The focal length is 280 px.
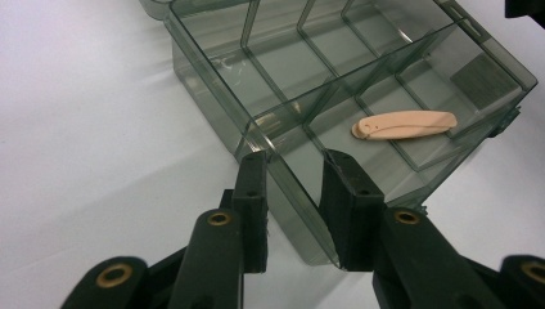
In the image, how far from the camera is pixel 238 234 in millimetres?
61

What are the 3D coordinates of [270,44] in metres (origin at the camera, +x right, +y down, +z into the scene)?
(0.000, -0.071, 0.182)

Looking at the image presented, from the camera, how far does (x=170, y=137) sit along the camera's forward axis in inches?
5.38

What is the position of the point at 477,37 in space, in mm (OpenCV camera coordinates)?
(146, -82, 195)

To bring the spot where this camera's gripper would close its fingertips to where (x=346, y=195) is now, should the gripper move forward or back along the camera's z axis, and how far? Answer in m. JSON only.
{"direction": "back", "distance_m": 0.038}

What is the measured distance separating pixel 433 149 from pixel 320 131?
84 millimetres

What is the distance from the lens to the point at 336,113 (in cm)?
17.3

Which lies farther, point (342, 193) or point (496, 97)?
point (496, 97)

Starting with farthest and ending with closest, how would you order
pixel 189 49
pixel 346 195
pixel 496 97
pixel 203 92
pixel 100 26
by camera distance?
pixel 496 97 → pixel 100 26 → pixel 203 92 → pixel 189 49 → pixel 346 195

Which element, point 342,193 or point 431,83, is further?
point 431,83

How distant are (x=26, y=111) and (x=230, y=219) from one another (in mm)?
118

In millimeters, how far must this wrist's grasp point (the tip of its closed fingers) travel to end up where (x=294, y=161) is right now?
37

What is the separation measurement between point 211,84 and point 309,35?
0.413 ft

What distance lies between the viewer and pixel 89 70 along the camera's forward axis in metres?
0.139

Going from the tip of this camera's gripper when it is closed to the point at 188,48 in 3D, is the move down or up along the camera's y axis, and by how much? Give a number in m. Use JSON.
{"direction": "up", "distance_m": 0.044}

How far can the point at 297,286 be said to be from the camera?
4.91 inches

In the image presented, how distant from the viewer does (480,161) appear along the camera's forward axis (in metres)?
0.199

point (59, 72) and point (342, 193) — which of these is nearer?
point (342, 193)

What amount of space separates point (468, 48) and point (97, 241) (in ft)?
0.843

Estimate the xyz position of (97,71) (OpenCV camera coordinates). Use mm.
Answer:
(-88, -42, 140)

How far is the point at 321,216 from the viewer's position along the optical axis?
81mm

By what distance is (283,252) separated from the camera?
0.421 ft

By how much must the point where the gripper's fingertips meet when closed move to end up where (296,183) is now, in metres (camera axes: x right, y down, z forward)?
(-0.003, 0.002, -0.028)

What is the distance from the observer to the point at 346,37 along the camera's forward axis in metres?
0.210

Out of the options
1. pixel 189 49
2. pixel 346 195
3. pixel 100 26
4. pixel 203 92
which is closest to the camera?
pixel 346 195

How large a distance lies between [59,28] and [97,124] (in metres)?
0.061

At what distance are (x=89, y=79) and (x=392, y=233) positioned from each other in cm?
14.9
